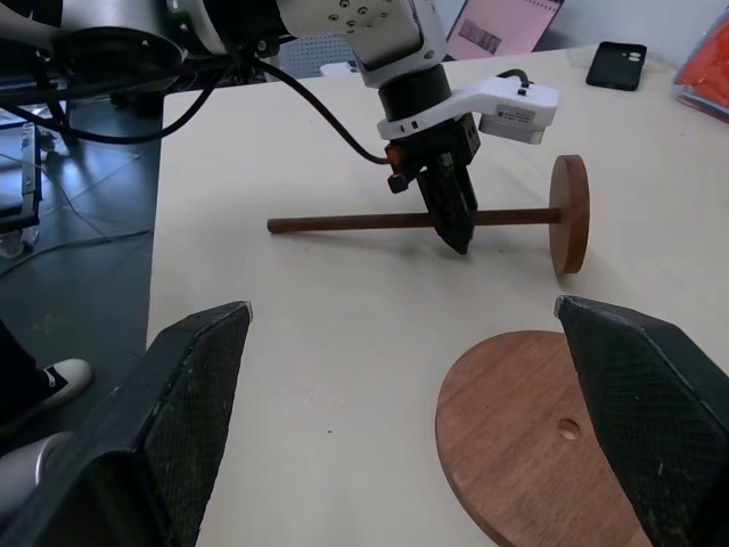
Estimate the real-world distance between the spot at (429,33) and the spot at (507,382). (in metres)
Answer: 0.215 metres
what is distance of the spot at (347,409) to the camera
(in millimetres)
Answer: 259 millimetres
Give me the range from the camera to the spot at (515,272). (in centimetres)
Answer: 34.6 centimetres
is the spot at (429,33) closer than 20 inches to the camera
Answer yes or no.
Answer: Yes
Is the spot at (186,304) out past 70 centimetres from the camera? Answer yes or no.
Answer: No
